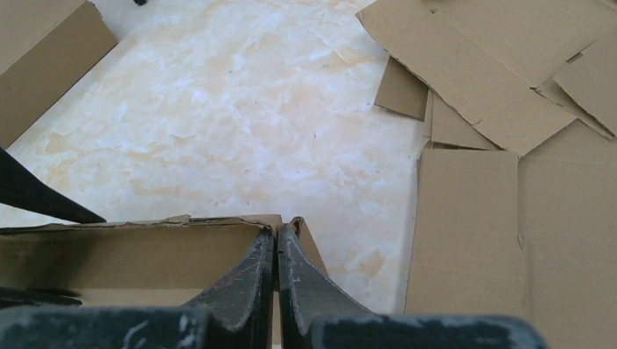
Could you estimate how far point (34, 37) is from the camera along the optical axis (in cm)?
39.0

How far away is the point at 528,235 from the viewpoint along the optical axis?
0.240 meters

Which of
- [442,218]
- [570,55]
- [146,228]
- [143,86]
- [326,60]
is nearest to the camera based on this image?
[146,228]

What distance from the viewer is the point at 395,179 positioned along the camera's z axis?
0.997 feet

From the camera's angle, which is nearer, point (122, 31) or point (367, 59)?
point (367, 59)

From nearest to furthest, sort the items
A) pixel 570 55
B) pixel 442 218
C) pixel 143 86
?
1. pixel 442 218
2. pixel 570 55
3. pixel 143 86

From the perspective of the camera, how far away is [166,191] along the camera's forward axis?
1.101ft

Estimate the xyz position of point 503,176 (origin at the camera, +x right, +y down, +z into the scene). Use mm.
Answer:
(127, 1, 254)

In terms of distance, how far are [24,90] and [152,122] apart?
0.499 feet

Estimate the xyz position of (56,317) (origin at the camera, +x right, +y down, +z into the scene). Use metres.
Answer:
(-0.022, 0.013, 0.032)

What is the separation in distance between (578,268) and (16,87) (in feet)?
1.691

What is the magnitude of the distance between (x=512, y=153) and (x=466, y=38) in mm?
114

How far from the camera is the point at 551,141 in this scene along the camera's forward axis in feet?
0.880

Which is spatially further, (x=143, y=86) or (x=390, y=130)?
(x=143, y=86)

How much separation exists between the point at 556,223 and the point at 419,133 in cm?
12.0

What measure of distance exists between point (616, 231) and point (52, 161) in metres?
0.478

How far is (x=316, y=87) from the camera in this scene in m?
0.368

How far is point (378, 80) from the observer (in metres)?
0.358

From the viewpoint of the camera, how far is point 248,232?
0.495 feet

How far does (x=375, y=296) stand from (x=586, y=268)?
0.125 m

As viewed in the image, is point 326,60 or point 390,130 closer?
point 390,130

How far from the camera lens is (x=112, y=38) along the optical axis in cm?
45.0

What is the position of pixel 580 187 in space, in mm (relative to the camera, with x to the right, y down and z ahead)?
(175, 9, 251)
